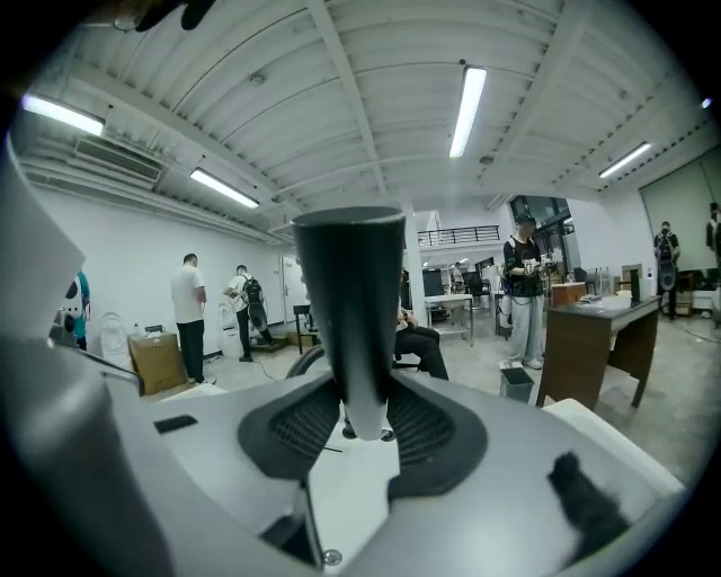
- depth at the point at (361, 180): 2.7 m.
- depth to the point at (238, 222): 3.3 m.
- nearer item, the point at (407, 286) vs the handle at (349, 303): The handle at (349, 303).
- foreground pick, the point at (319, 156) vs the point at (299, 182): The point at (319, 156).
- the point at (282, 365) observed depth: 2.4 m.
